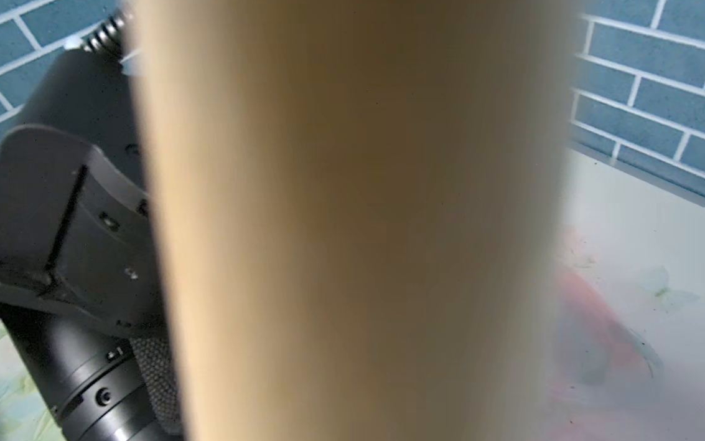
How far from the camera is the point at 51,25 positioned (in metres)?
0.494

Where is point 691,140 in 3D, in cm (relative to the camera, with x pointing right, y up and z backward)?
(36.1, 7.9, -44.7)

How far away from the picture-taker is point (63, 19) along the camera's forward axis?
49.8 centimetres

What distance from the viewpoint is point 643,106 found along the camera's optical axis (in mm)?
470

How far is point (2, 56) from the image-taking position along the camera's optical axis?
1.569 ft

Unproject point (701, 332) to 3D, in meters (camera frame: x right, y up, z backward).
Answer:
(0.297, -0.089, -0.353)

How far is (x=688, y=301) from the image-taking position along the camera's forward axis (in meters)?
0.373

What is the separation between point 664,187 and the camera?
459 mm

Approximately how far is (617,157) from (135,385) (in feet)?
1.870

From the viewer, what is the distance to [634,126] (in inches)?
19.26

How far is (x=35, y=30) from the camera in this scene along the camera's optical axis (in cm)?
48.6

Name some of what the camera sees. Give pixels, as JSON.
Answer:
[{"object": "handle", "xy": [356, 232]}]

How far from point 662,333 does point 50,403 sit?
432 millimetres
